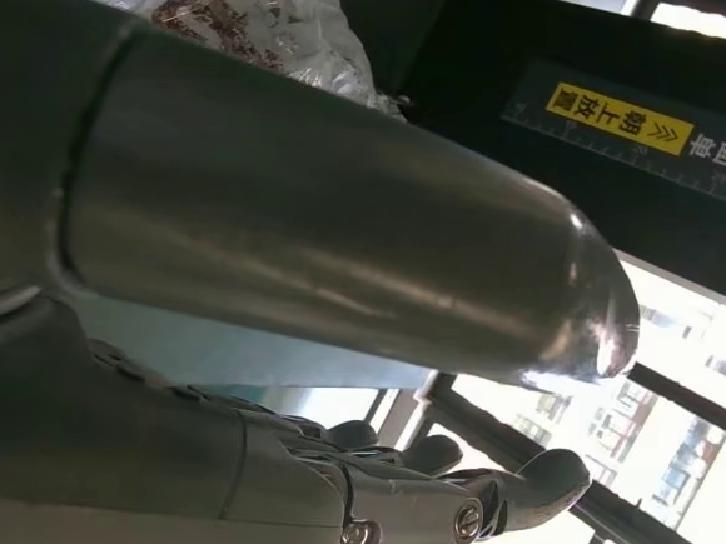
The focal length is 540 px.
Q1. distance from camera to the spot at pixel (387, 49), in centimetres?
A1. Approximately 37.6 centimetres.

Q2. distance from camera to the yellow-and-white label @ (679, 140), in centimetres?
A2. Approximately 30.0 centimetres.

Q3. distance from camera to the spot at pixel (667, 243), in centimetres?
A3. Approximately 29.4 centimetres.

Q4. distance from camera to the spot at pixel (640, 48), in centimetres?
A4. Approximately 32.0 centimetres.

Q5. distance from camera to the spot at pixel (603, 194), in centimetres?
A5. Approximately 31.8 centimetres.

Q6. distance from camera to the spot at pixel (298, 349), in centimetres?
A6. Approximately 53.4 centimetres.

